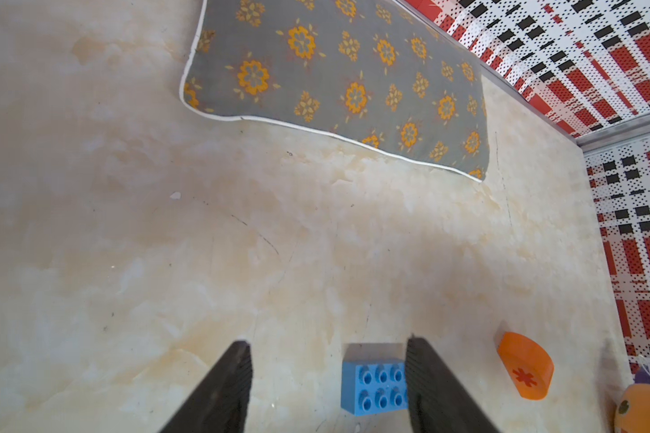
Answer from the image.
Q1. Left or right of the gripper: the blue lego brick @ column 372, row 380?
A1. Right.

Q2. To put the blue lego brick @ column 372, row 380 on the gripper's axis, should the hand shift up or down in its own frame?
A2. Move the gripper down.

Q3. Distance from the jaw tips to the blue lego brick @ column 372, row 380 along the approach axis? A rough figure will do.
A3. I'd say 8 cm.

